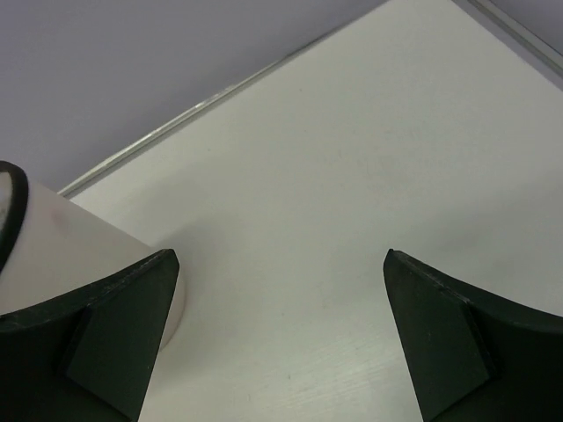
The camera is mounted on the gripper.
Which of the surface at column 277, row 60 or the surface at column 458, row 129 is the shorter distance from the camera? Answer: surface at column 458, row 129
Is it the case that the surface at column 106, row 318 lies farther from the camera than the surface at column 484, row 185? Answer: No.
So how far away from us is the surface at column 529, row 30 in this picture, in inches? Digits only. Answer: 17.9
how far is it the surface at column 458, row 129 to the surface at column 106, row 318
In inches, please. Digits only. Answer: 16.8
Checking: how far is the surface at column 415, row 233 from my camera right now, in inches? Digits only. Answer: 14.8
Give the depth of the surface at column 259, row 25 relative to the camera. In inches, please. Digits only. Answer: 22.8
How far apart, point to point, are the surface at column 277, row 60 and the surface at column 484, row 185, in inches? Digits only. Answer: 16.4
